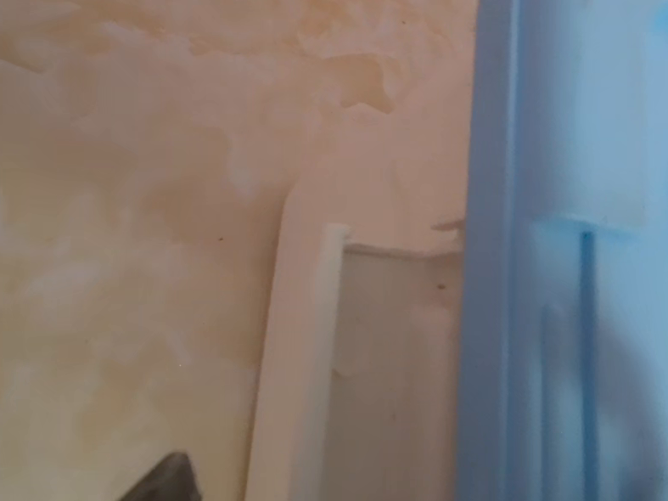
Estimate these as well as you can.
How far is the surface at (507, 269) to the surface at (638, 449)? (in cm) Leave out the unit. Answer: 3.7
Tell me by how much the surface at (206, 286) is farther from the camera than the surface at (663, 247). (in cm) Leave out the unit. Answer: 14.2
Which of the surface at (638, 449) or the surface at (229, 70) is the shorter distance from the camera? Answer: surface at (638, 449)
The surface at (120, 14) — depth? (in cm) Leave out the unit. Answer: 23.5
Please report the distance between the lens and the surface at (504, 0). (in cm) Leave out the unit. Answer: 10.1
